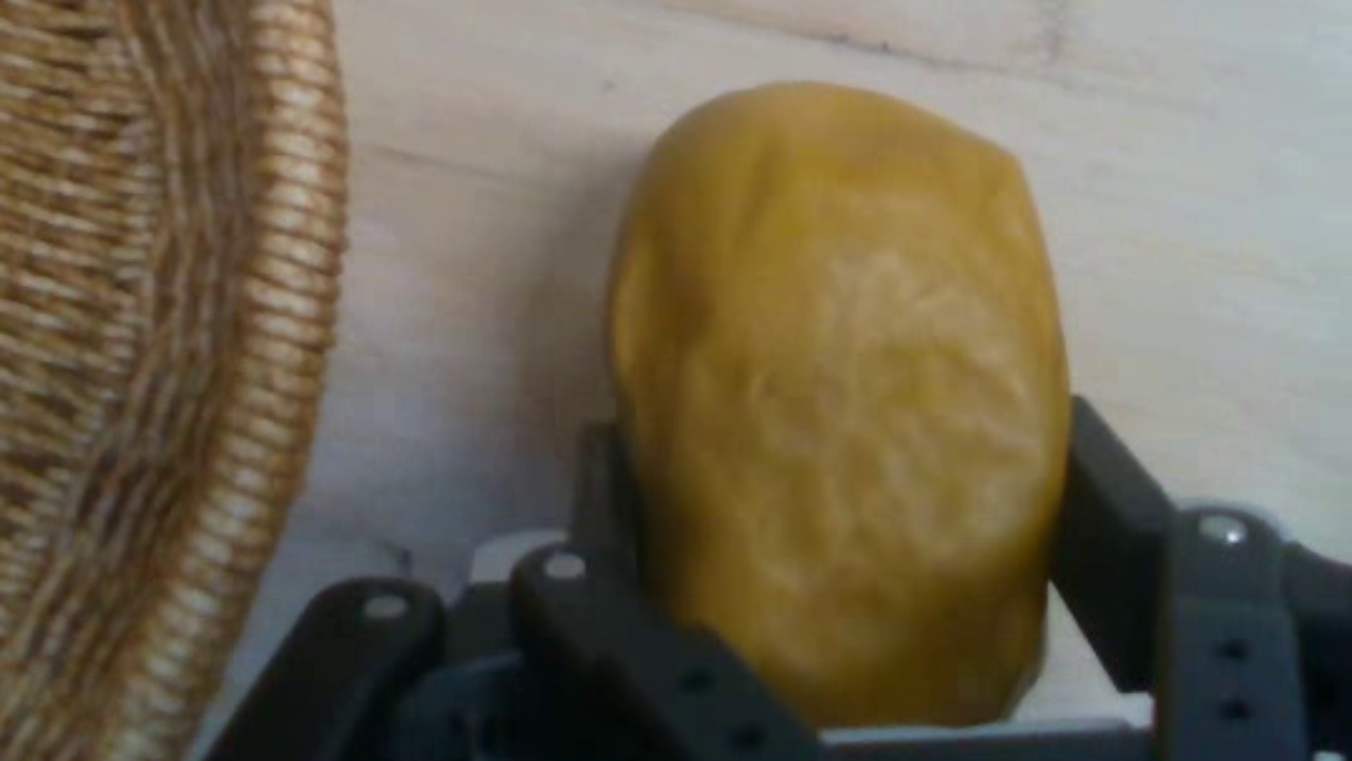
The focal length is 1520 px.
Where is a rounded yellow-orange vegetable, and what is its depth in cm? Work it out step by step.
Position in the image: (843, 375)
Opposite edges: (621, 408), (1068, 399)
Span in the image = sqrt((1068 - 621)^2 + (408 - 399)^2) = 447 px
Actual span: about 4.7 cm
Distance = focal length * actual span / span in the image = 1520 * 4.7 / 447 = 16.0 cm
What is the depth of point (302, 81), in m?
0.169
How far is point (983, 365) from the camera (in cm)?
15.8
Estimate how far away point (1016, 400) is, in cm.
15.8
